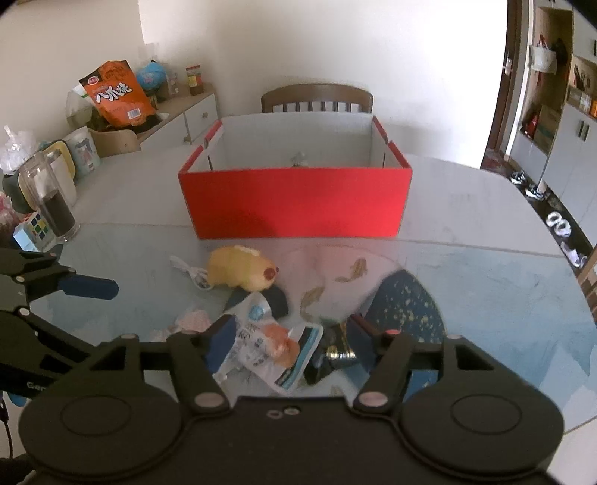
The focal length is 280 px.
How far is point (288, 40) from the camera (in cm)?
88.4
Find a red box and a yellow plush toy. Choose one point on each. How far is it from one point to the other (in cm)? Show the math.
Red box: pixel (326, 199), depth ≈ 32.4 cm
Yellow plush toy: pixel (241, 266), depth ≈ 28.7 cm
Gap across the image ≈ 12.2 cm
Depth gap = 32.4 - 28.7 = 3.7 cm
Distance = √(gap across the image² + depth gap²) = √(12.2² + 3.7²) = 12.7 cm
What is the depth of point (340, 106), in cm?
104.7
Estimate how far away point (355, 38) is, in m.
0.84
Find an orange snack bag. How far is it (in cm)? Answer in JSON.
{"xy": [119, 98], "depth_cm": 58.8}
